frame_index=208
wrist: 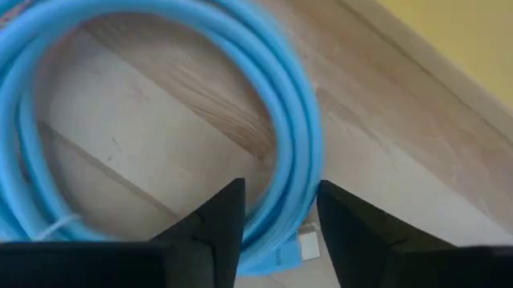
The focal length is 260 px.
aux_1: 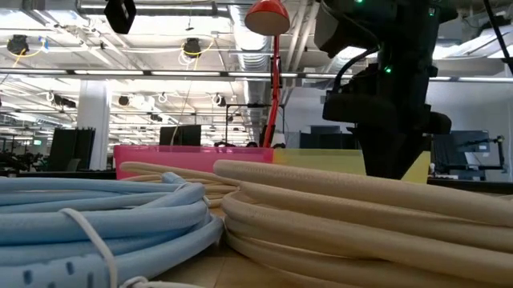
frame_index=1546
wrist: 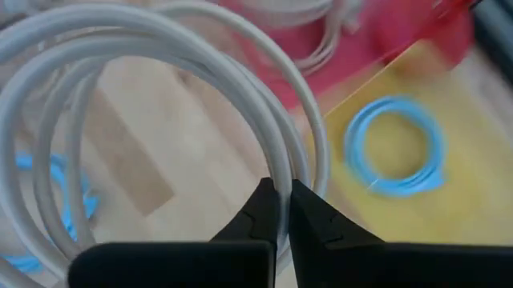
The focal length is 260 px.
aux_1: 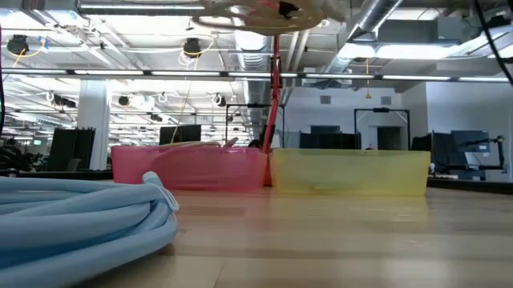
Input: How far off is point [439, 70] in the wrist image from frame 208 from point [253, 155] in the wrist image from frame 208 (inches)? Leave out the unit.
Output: 3.7
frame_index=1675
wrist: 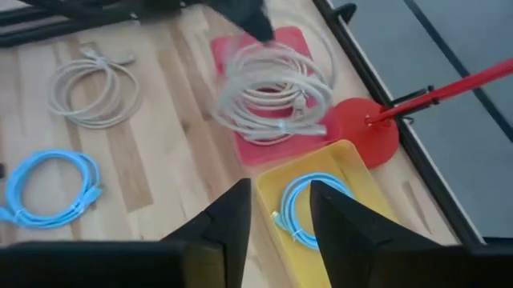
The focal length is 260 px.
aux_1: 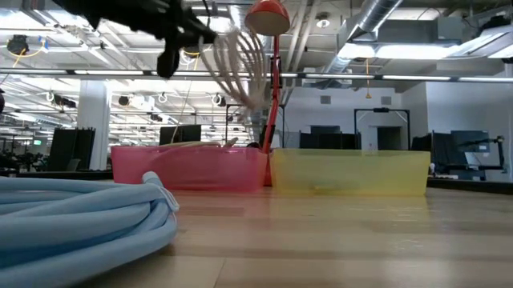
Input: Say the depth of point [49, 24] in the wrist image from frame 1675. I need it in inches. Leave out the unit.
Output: 21.0
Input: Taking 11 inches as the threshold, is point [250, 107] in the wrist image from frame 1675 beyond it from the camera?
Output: Yes.
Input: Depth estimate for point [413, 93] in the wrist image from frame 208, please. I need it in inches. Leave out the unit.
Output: 4.8
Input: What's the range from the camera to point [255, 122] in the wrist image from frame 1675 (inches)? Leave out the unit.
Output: 16.3
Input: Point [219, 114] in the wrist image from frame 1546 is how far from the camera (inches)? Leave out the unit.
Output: 13.4
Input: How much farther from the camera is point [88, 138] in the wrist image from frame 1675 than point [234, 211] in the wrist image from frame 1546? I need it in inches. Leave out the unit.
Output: 5.8
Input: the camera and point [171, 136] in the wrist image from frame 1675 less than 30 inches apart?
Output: Yes.
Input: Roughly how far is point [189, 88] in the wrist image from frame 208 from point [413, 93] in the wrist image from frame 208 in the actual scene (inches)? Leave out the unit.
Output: 4.1
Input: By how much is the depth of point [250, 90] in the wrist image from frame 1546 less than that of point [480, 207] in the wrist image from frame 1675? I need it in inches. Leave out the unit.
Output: 54.4
